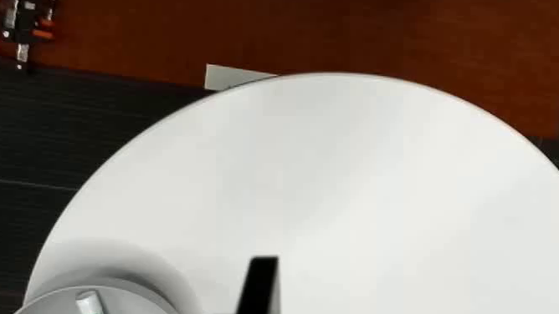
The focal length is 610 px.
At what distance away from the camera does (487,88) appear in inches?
50.96

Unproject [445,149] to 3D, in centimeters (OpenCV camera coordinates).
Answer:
(15.4, -0.7, 56.3)

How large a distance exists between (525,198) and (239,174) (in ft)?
0.907

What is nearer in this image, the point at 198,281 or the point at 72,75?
the point at 198,281

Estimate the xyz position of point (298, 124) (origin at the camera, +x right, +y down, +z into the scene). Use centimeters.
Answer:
(1.7, -2.9, 54.9)

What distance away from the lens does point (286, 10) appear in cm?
124.1

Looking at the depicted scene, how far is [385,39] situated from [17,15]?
0.698 meters

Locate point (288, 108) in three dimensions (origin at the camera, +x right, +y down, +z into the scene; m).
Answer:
(0.008, -0.042, 0.545)

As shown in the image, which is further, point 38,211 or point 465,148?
point 38,211

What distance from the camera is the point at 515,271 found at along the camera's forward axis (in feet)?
1.951

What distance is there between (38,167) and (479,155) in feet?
3.222

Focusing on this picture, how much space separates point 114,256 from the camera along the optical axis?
1.876 ft

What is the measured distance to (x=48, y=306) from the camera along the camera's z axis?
56.3 cm

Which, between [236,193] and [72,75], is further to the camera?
[72,75]

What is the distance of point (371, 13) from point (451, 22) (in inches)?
6.64

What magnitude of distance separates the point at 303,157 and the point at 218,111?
8.5 centimetres

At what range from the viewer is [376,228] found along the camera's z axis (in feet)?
1.897

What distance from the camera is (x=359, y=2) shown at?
1.245m

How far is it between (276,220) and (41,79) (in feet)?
2.765

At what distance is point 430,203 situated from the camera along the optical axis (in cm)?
57.5

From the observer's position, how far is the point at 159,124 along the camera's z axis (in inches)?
21.27
